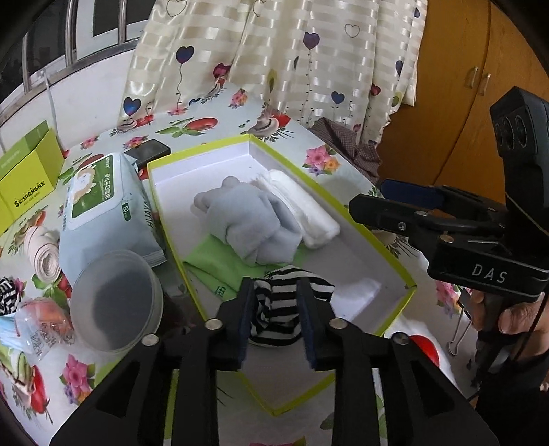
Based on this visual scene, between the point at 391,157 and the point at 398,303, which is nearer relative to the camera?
the point at 398,303

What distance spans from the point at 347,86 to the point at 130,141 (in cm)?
66.8

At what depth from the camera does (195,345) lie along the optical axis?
6.6 cm

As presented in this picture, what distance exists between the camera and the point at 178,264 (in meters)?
0.142

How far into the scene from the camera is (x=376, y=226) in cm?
11.8

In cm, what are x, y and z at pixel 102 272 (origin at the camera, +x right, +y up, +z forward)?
(-11.0, -2.7, 10.1)

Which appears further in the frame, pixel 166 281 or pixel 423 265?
pixel 423 265

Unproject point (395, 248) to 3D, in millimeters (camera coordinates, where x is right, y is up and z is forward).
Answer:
(141, -20, 215)

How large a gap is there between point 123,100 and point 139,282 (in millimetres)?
483

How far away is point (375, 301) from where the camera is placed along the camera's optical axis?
0.169m

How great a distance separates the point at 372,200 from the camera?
0.383 feet

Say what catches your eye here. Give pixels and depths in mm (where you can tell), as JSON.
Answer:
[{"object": "lime green carton", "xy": [29, 171]}, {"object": "wet wipes pack", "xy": [103, 209], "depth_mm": 130}, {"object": "shallow lime-edged box", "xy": [164, 192], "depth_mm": 233}, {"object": "curtain", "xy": [274, 61], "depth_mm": 436}]

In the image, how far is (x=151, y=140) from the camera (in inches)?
12.32

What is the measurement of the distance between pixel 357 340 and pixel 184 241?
0.174 metres

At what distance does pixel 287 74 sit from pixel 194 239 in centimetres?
49.5

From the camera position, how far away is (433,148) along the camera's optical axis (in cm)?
61.8

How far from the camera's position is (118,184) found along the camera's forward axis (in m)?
0.148

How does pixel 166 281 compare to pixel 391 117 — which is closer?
pixel 166 281
